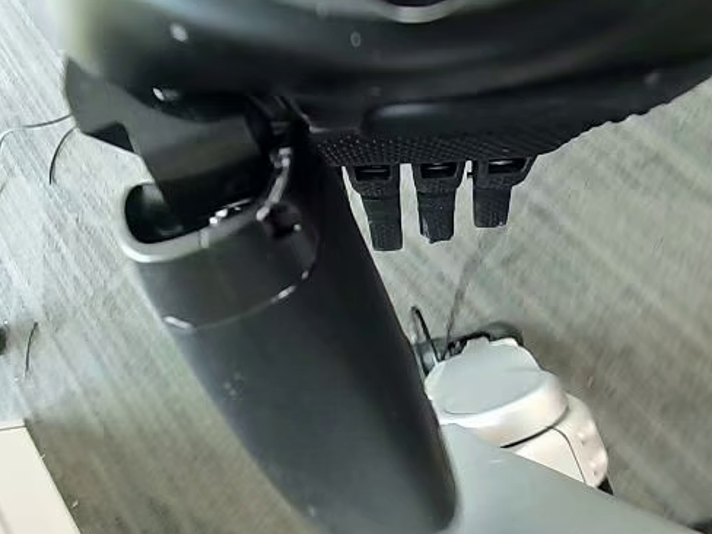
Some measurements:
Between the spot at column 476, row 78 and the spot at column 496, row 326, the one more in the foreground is the spot at column 476, row 78.
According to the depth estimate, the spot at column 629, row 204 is 58.0 cm from the camera.
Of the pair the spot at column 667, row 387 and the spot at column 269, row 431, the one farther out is the spot at column 667, row 387.
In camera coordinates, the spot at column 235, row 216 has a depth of 6.5 cm.
